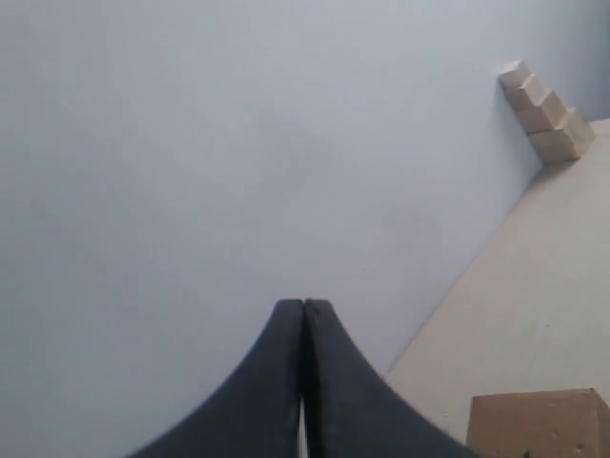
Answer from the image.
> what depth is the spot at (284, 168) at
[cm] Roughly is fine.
about 74 centimetres
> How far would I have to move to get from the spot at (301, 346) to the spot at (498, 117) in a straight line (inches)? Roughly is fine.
about 39 inches
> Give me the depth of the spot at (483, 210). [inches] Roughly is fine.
about 38 inches
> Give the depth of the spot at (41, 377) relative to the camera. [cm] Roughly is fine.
about 60 centimetres
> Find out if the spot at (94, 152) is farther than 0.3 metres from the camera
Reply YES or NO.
YES
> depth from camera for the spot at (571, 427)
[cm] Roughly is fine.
about 45 centimetres
